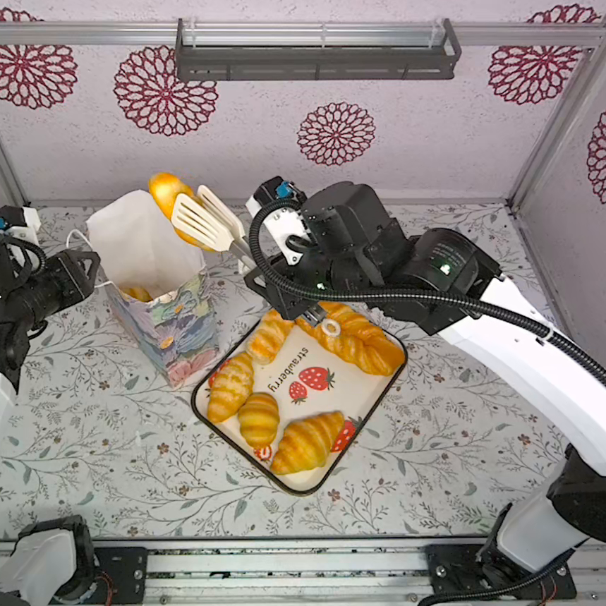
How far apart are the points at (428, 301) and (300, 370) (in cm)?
56.8
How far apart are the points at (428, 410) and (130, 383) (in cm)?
53.5
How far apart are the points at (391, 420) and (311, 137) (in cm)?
61.1
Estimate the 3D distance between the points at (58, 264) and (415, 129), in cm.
82.7
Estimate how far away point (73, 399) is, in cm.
93.6
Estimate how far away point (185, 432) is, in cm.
89.9
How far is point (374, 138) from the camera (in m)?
1.164
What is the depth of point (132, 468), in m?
0.858
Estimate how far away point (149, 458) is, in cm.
86.8
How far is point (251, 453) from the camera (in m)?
0.861
